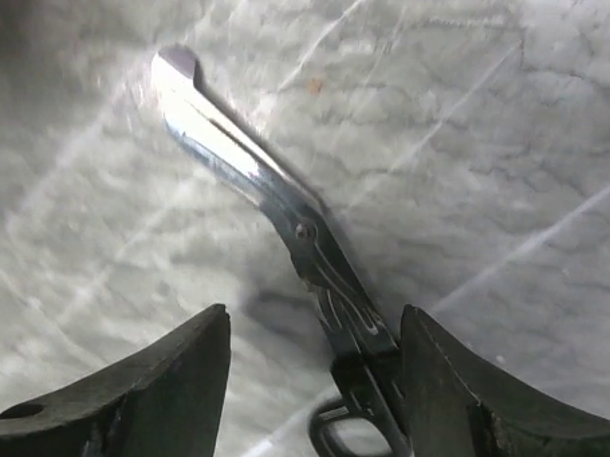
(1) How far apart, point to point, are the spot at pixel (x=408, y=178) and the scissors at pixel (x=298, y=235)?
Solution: Roughly 3.4 cm.
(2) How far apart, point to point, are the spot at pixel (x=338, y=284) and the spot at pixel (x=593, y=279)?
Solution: Roughly 6.9 cm.
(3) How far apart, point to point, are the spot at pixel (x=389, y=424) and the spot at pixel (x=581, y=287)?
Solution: Roughly 7.2 cm.
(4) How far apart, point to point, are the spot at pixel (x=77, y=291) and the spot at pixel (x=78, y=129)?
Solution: Roughly 5.3 cm.
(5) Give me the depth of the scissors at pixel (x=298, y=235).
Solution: Roughly 14.6 cm.
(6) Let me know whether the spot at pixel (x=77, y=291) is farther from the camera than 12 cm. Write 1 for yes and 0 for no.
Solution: 1
